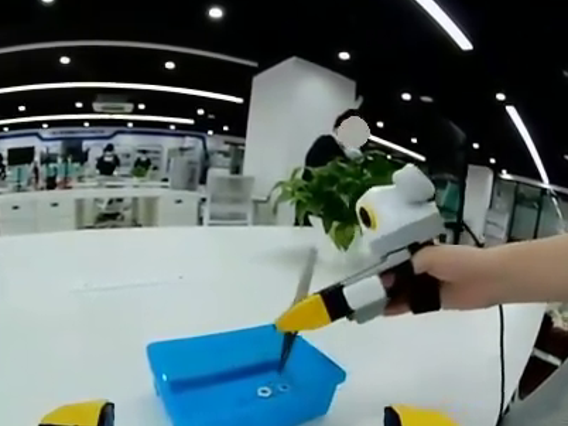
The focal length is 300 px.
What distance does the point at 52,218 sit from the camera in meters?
2.003

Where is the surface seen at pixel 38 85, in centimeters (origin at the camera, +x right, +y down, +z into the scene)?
(-377.3, -230.0, 326.4)

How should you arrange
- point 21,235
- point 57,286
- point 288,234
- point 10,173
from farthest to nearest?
point 10,173, point 288,234, point 21,235, point 57,286

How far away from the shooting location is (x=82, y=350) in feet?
0.928

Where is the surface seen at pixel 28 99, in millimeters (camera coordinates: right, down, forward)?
(-4515, -2385, 3701)

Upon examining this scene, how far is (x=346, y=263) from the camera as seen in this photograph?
2.900 ft

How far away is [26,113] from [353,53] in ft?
18.359

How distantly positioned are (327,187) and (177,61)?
4.014 meters

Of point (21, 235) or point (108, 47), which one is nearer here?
point (21, 235)

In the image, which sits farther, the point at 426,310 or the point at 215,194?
the point at 215,194

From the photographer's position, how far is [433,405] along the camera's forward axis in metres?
0.270

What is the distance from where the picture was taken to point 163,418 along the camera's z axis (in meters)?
0.213

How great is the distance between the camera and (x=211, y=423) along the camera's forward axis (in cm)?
17.4

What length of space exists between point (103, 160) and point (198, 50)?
2574 mm

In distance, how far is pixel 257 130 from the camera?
12.591 feet

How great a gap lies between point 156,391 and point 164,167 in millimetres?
5140

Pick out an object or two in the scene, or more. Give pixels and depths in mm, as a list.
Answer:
- blue rectangular plastic container [223,425]: 181 mm

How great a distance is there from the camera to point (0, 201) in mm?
1713
